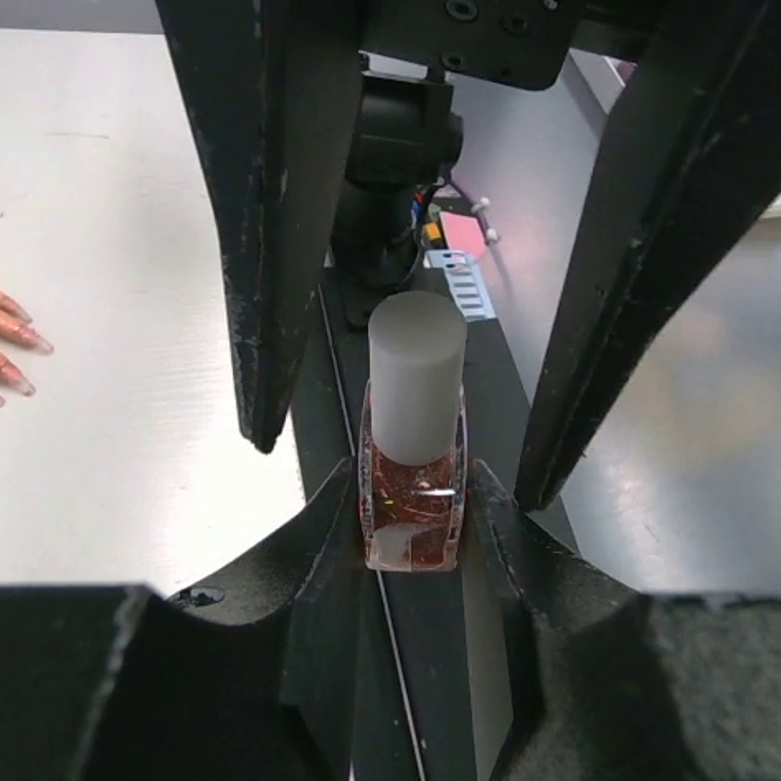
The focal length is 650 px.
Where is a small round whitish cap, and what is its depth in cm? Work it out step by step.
Location: (415, 327)
Opposite edges: (370, 378), (461, 378)
Span in the image = 461 - 370 = 91 px
Real span ≈ 1.5 cm
Distance from the camera = focal length · real span / span in the image = 650 · 1.5 / 91 = 10.7 cm
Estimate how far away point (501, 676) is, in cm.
7.7
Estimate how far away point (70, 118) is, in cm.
52.3
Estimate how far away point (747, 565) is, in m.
0.441
